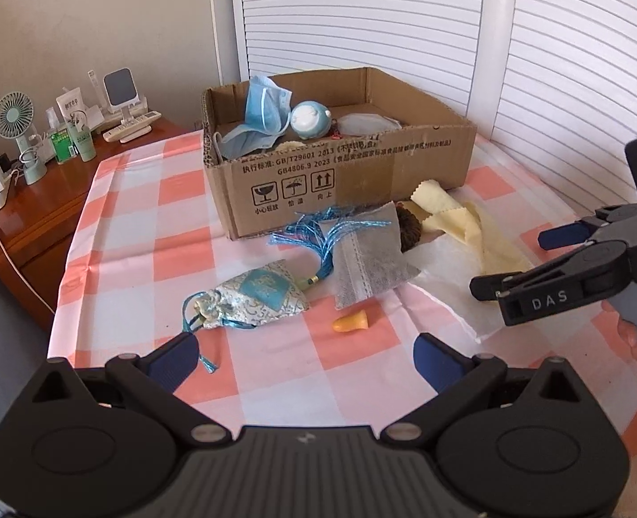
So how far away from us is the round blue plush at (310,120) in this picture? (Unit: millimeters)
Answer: 341 mm from the camera.
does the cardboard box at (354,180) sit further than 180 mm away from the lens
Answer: Yes
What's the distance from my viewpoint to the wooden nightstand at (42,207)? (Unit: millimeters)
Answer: It's 431 mm away.
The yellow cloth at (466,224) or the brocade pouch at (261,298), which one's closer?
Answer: The brocade pouch is the nearer one.
